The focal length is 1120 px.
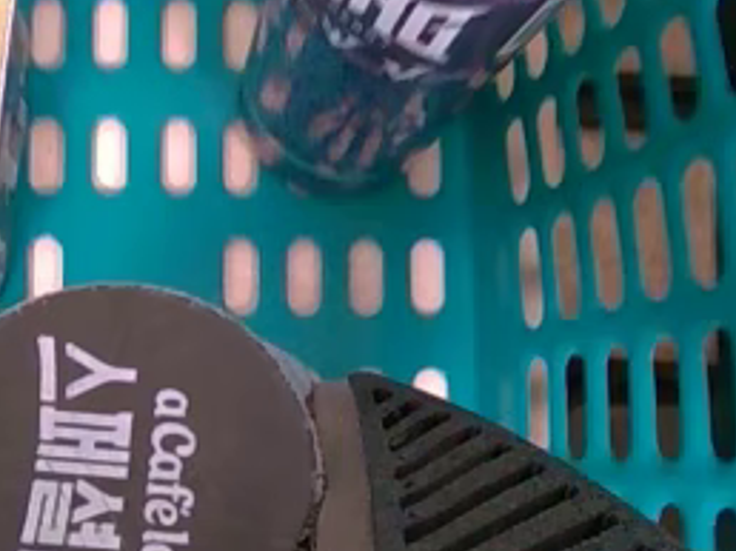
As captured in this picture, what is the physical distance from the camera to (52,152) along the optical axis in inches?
12.38

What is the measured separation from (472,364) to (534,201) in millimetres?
55

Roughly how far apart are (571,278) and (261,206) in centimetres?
9.3

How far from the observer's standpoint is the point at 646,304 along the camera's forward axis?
24.8 centimetres

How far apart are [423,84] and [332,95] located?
0.030 meters

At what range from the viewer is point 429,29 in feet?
0.663

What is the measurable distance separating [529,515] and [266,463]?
0.078 ft

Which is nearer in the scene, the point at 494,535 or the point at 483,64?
the point at 494,535

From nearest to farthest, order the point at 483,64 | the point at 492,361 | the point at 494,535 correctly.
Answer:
the point at 494,535 → the point at 483,64 → the point at 492,361

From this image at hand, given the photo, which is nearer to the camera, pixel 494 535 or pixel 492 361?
pixel 494 535

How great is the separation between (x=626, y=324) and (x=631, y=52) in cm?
6.0

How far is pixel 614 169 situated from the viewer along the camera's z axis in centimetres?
26.0

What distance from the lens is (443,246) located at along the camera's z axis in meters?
0.331

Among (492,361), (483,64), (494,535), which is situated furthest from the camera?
(492,361)

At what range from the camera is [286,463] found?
0.103 m

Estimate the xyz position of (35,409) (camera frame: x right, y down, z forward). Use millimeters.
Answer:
(-31, 13, 102)

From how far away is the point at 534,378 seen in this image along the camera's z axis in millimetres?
297

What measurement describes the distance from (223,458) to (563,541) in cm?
3.1

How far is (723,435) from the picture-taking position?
22.5 cm

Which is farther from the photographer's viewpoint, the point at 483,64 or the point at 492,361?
the point at 492,361

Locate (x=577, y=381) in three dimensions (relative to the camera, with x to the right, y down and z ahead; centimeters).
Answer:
(5.0, 2.6, 28.3)

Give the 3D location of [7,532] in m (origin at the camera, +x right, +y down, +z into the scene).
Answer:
(-0.032, 0.023, 0.095)

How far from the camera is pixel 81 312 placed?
0.108 m
